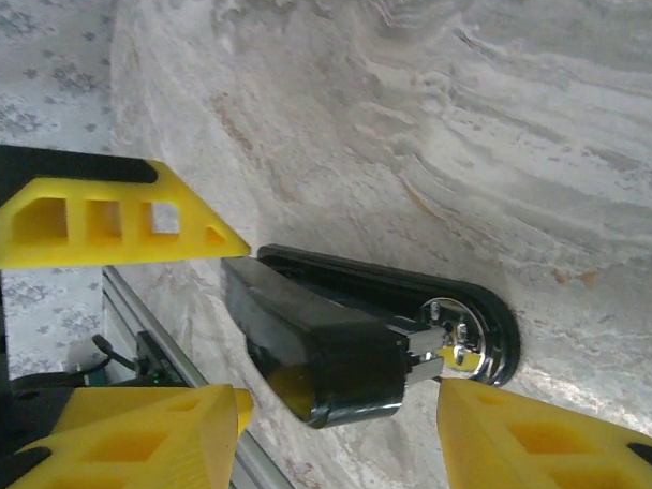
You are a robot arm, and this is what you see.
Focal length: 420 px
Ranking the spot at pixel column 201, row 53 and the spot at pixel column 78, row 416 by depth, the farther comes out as the spot at pixel column 201, row 53.
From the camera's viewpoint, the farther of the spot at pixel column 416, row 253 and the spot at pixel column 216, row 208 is the spot at pixel column 216, row 208.
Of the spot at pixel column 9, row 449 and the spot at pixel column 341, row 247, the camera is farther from the spot at pixel column 341, row 247.
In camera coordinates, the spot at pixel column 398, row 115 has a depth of 6.5 inches.
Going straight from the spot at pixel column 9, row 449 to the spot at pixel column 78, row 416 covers 0.7 inches.
